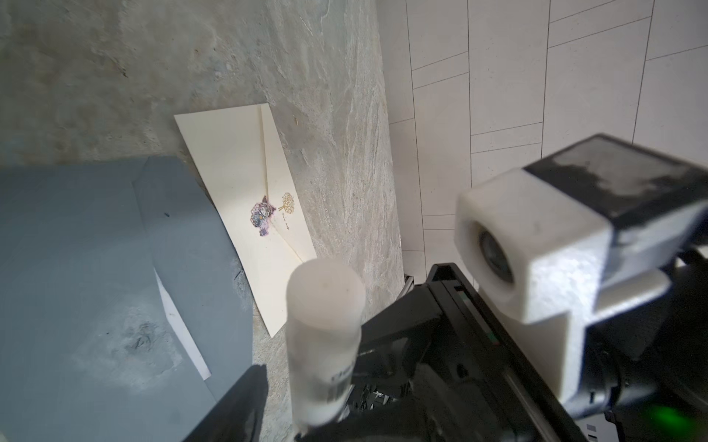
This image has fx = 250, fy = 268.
If the photo were rotated 90 degrees clockwise, which would be further right: the white letter or the cream envelope @ (237, 183)? Answer in JSON.

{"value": "the cream envelope"}

Going to the white letter and then back again, does the gripper move leftward first, in the camera's view? Answer in JSON.

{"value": "yes"}

Scanning this photo from bottom to top, which do you reach first, the white letter or the cream envelope @ (237, 183)? Answer in JSON.

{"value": "the white letter"}

To narrow the gap between the grey envelope @ (76, 268) and the cream envelope @ (237, 183) by nudging only the cream envelope @ (237, 183), which side of the cream envelope @ (237, 183) do you touch, left or right, in the camera's view? Answer in JSON.

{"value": "right"}

A robot computes the horizontal offset from the cream envelope @ (237, 183) to the grey envelope @ (76, 268) in image pixels, with x increasing rightward. Is that offset negative or positive? Answer in JSON.

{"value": "negative"}

